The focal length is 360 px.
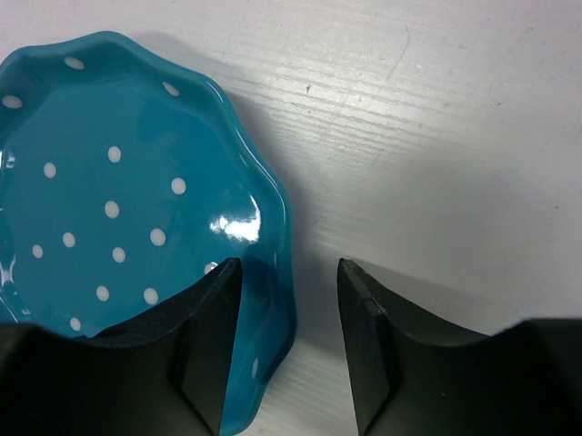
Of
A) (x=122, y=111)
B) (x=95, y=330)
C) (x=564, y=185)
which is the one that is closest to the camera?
(x=564, y=185)

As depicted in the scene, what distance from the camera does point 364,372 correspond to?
9.6cm

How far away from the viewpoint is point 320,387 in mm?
162

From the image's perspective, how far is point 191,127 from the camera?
0.505 feet

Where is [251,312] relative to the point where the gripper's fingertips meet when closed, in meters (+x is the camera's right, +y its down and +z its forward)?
(-0.016, 0.022, 0.010)

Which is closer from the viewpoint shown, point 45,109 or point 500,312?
point 500,312

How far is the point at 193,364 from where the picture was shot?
0.267 ft

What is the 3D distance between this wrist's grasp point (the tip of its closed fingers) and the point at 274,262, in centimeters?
0.6

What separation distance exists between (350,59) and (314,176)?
0.048 meters

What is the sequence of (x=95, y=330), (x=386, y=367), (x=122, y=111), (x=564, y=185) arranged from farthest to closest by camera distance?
(x=95, y=330)
(x=122, y=111)
(x=564, y=185)
(x=386, y=367)

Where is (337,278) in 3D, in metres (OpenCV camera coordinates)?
(0.020, 0.025, 0.146)

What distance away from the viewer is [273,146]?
153 millimetres

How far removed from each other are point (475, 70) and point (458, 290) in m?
0.083

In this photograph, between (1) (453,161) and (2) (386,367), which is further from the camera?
(1) (453,161)

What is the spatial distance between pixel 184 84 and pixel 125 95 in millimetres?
36

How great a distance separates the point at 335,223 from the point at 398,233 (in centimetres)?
2.6

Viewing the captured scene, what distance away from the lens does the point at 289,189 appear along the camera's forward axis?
154mm

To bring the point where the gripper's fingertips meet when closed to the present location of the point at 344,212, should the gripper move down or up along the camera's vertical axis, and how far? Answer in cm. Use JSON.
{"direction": "up", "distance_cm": 2.3}

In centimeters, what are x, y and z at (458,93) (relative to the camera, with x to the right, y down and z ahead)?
(6.3, -4.5, 13.1)

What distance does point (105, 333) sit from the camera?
2.93 inches

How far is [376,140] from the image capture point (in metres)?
0.141

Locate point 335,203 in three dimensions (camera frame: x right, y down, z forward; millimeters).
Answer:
(20, -6, 149)

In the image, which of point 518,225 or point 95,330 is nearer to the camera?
point 518,225

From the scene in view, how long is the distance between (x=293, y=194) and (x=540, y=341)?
0.124m

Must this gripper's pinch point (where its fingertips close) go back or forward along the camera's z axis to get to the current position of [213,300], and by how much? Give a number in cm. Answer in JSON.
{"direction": "back", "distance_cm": 4.8}

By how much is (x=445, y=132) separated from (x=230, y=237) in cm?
9.6

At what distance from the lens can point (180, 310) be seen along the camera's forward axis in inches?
3.56
